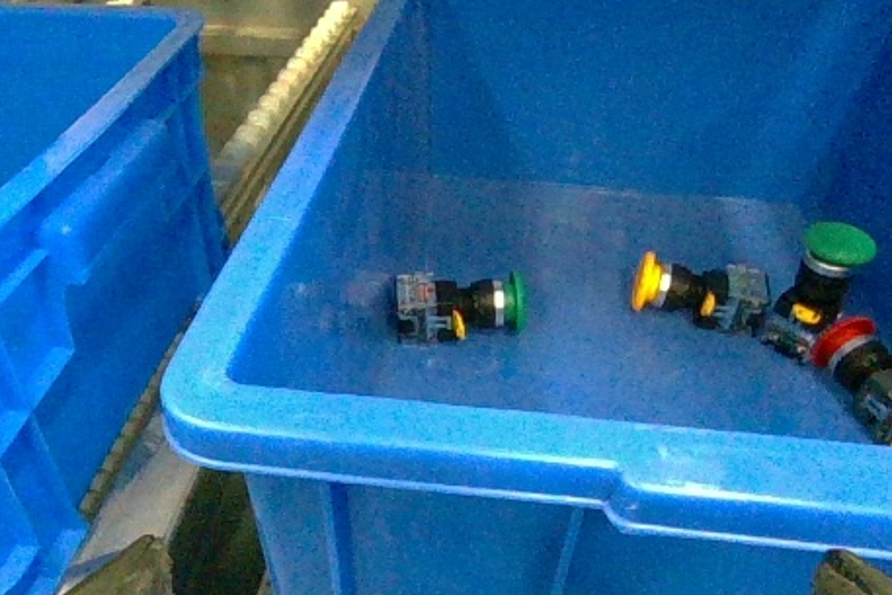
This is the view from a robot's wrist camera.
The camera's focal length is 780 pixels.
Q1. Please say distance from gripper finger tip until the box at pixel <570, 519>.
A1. Approximately 0.114 m.

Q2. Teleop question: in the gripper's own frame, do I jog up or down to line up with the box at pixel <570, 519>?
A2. Down.

